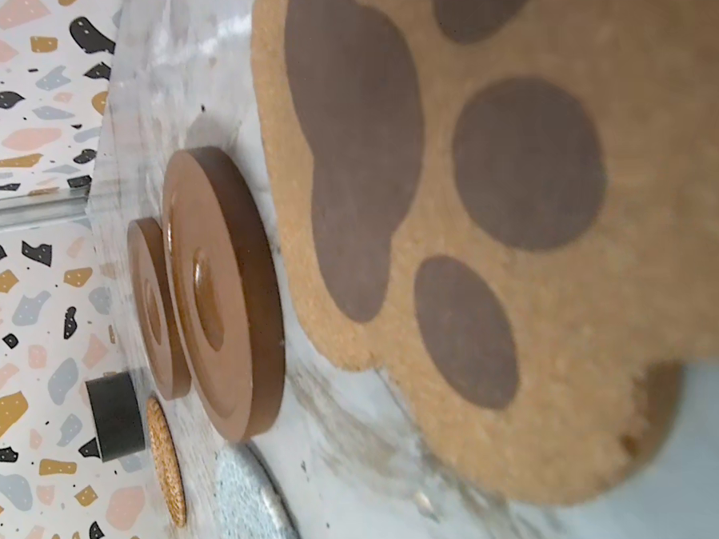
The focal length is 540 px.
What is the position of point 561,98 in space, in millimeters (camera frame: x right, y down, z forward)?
(22, -18, 71)

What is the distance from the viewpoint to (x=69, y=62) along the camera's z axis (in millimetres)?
405

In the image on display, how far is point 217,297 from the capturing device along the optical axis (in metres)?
0.200

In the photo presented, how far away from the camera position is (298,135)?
126mm

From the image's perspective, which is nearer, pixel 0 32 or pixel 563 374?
pixel 563 374

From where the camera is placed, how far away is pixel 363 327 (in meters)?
0.116

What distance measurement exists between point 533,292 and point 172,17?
0.195m

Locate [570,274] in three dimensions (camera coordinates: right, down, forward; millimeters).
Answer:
(25, 1, 73)

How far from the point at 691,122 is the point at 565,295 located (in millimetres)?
22

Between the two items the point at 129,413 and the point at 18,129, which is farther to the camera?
the point at 129,413

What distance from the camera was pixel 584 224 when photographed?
0.230ft

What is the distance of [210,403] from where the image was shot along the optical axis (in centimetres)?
22.1

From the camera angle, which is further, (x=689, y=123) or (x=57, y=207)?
(x=57, y=207)

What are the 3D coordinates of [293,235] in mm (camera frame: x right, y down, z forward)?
(-18, -8, 137)

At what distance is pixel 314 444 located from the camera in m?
0.163

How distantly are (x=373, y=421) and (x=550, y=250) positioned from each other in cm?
7.0

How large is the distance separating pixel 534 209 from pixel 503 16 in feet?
0.075

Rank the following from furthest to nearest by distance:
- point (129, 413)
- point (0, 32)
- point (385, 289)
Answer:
1. point (129, 413)
2. point (0, 32)
3. point (385, 289)

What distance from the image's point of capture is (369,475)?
5.41 inches

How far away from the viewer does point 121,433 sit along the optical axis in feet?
1.794

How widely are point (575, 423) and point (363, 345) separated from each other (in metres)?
0.050

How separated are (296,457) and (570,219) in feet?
0.436

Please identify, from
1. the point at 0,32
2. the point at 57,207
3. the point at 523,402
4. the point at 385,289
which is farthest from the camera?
the point at 57,207
